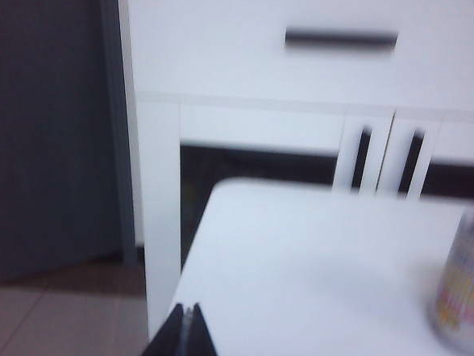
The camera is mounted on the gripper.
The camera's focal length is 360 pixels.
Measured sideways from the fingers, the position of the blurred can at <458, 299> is 0.195 meters to the right.
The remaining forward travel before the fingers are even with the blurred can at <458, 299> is 0.142 meters.
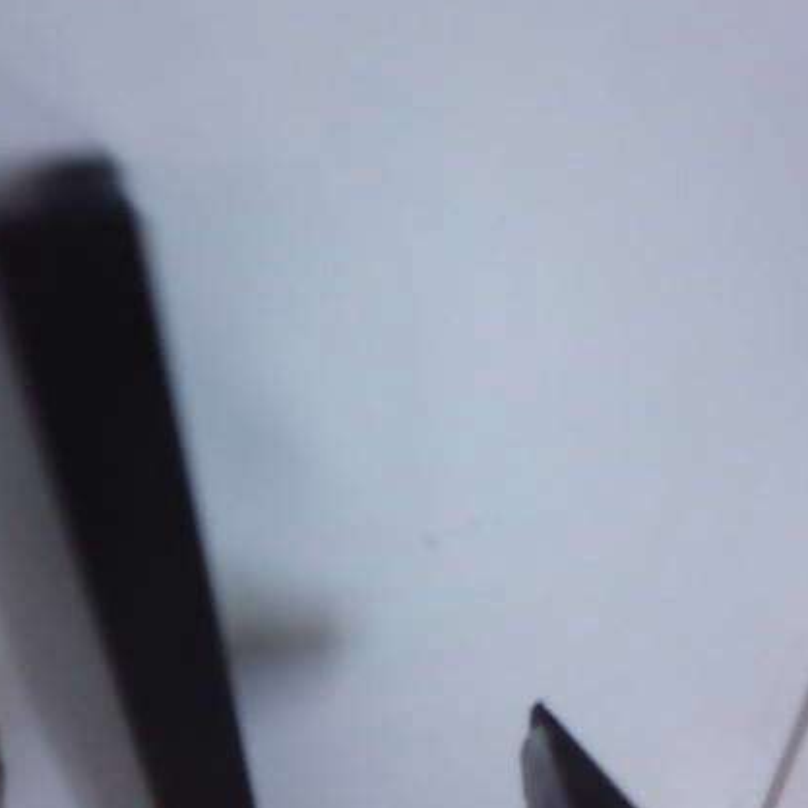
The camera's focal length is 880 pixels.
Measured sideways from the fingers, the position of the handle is 0.019 meters to the left.
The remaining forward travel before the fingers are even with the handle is 0.024 meters.
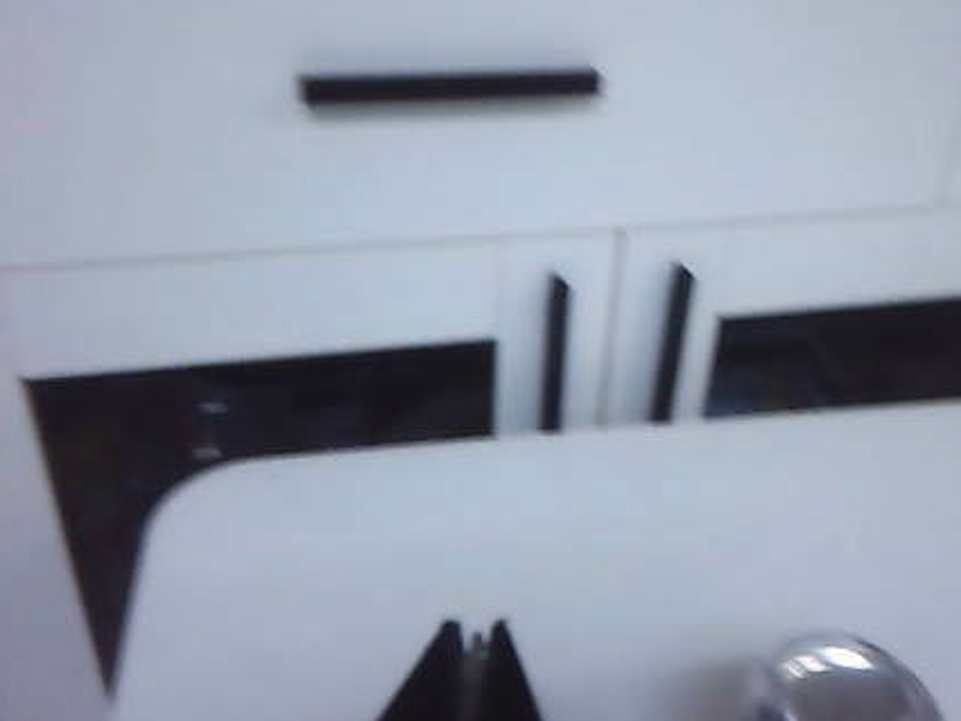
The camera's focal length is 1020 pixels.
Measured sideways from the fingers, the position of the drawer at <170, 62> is 0.183 meters to the left.
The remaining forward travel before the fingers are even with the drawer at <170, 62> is 0.397 meters.
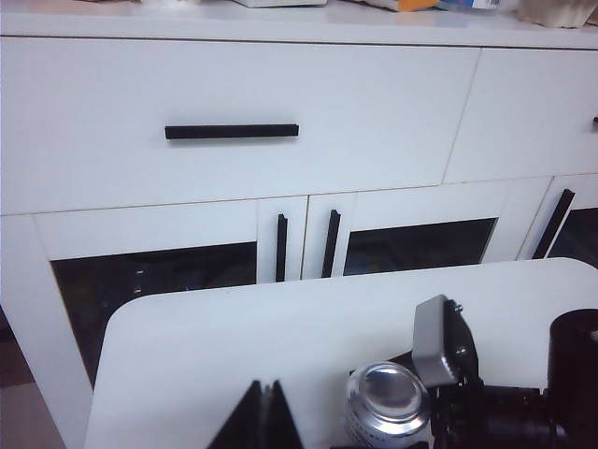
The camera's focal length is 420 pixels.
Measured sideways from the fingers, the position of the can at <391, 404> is 0.072 meters to the right.
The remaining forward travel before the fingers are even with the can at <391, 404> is 0.154 meters.
